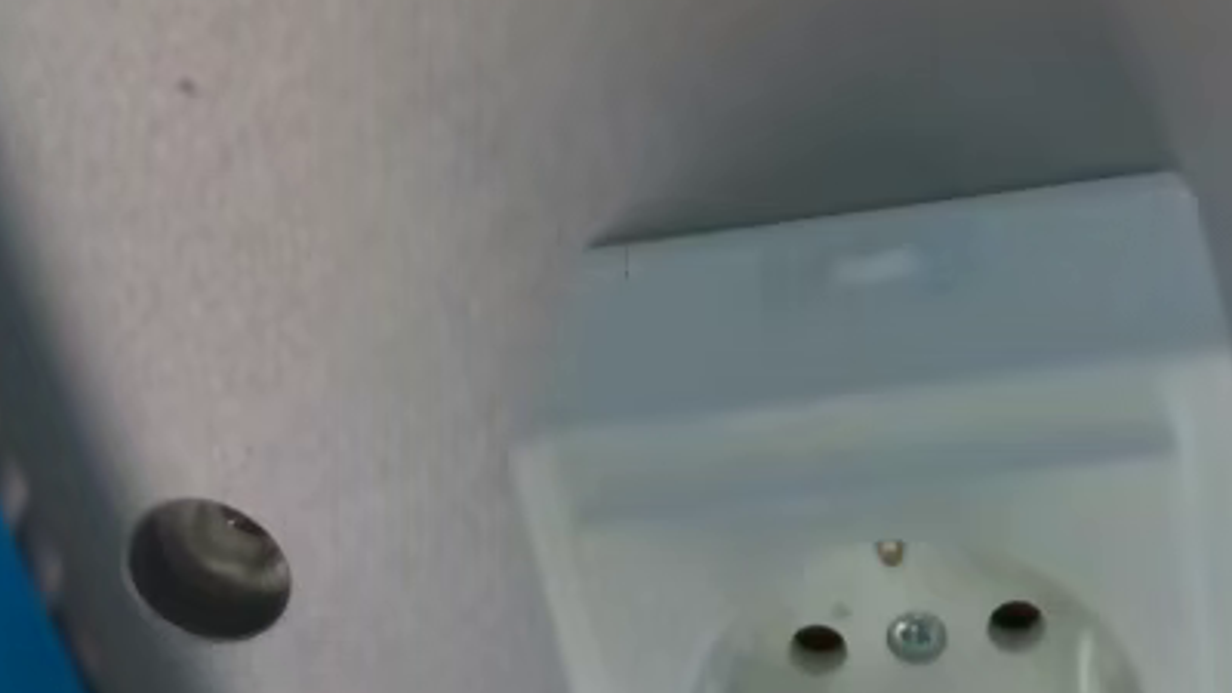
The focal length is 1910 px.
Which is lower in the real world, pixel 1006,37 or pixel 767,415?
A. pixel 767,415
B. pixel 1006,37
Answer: B
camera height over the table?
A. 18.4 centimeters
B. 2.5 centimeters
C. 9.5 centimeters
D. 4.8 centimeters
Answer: A
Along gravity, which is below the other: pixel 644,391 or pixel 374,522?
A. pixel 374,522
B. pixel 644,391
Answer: A
